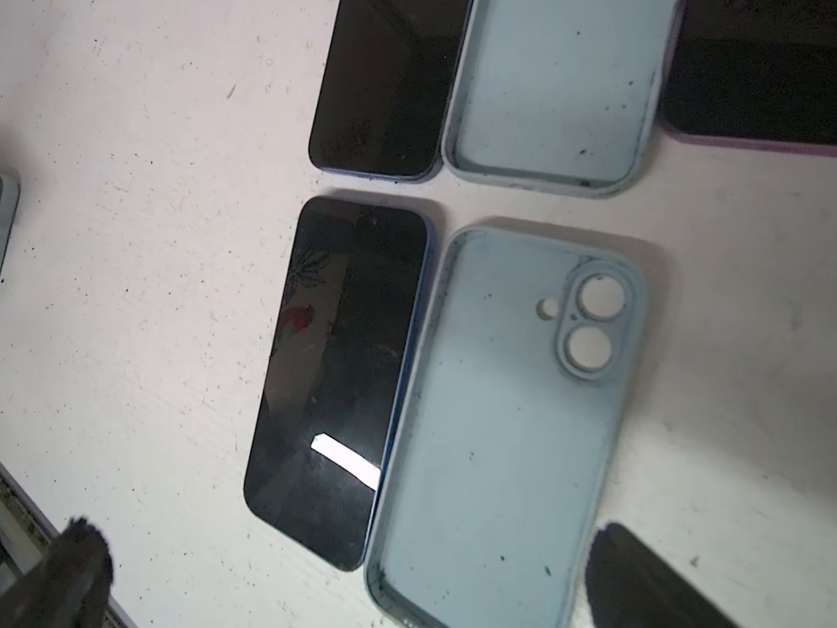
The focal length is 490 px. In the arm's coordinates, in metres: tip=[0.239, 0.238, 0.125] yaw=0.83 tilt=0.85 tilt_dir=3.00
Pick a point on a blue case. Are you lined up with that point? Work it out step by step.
Blue case: at (507, 431)
Spot straight below the gripper: (503, 461)
Error right in the image ≈ 0.002 m
Error up in the image ≈ 0.010 m
Image right, in the arm's axes = (cos(yaw), sin(yaw)) = (cos(0.83), sin(0.83)) = (0.675, 0.738)
Image up, in the arm's axes = (-sin(yaw), cos(yaw)) = (-0.738, 0.675)
Move = error right × image right + error up × image up = 0.002 × (0.675, 0.738) + 0.010 × (-0.738, 0.675) = (-0.006, 0.008) m
Goal = tip + move = (0.239, 0.238) + (-0.006, 0.008) = (0.233, 0.246) m
Distance to move = √((-0.006)² + 0.008²) = 0.010 m
Lined up (within 0.02 m)? 0.010 < 0.02, so yes
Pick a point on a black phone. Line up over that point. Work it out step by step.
Black phone: at (350, 295)
Spot straight below the gripper: (503, 461)
Error right in the image ≈ -0.061 m
Error up in the image ≈ 0.064 m
Image right, in the arm's axes = (cos(yaw), sin(yaw)) = (cos(0.83), sin(0.83)) = (0.675, 0.738)
Image up, in the arm's axes = (-sin(yaw), cos(yaw)) = (-0.738, 0.675)
Move = error right × image right + error up × image up = -0.061 × (0.675, 0.738) + 0.064 × (-0.738, 0.675) = (-0.088, -0.002) m
Goal = tip + move = (0.239, 0.238) + (-0.088, -0.002) = (0.151, 0.236) m
Distance to move = √((-0.088)² + (-0.002)²) = 0.088 m
Lined up before moving (within 0.02 m)? 0.088 ≥ 0.02, so no
